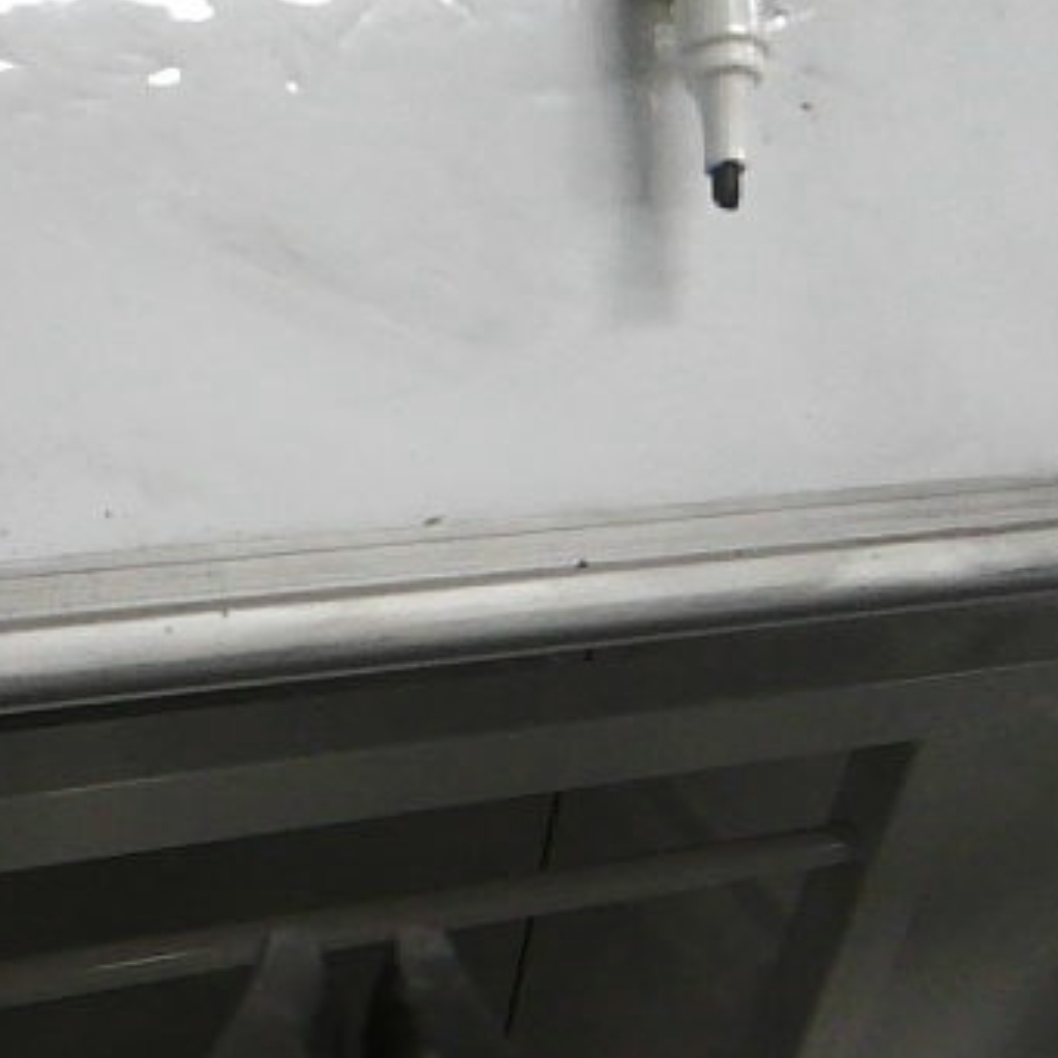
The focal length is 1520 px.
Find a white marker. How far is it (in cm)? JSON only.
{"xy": [727, 60], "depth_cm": 25.8}
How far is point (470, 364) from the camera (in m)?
0.24
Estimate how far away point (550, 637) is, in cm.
24.0
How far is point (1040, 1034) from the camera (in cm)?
46.1
